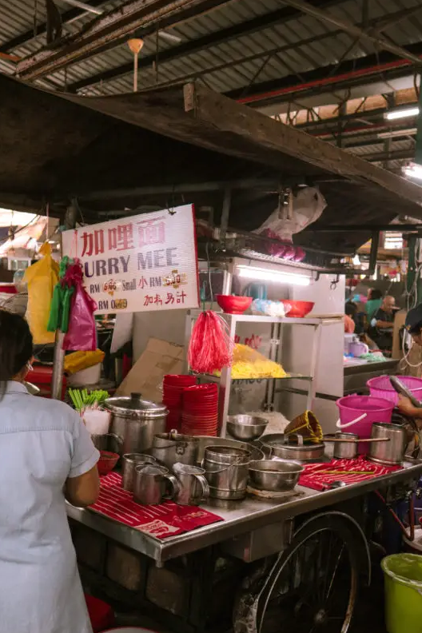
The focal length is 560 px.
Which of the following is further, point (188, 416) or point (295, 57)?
point (295, 57)

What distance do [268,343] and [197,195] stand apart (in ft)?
6.65

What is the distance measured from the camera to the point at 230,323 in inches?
186

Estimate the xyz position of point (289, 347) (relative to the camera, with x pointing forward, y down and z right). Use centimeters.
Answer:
(650, 36, 91)

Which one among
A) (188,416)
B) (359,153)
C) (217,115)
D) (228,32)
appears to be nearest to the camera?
(217,115)

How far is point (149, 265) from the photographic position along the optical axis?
3676 mm

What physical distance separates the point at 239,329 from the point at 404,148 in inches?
435

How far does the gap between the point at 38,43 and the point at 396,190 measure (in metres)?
8.43

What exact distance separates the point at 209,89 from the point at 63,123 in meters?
1.11

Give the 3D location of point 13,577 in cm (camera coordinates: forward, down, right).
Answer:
(191, 92, -70)

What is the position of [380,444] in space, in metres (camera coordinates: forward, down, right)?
(3.89, 0.89, 1.17)

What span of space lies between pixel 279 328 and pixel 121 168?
3.00 metres

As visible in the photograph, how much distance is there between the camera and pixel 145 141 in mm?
3770

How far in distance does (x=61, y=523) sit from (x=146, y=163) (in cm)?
271

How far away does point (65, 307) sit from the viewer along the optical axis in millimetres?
3625

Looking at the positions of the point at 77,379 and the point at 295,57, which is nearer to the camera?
the point at 77,379

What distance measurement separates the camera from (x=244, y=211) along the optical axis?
534 centimetres

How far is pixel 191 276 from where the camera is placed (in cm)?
348

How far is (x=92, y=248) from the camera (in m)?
3.96

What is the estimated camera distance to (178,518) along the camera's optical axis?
105 inches

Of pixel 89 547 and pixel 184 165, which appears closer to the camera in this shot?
pixel 89 547

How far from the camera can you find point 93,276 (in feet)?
12.9

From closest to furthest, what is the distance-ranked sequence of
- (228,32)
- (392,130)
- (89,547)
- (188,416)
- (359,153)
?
(89,547)
(188,416)
(228,32)
(392,130)
(359,153)
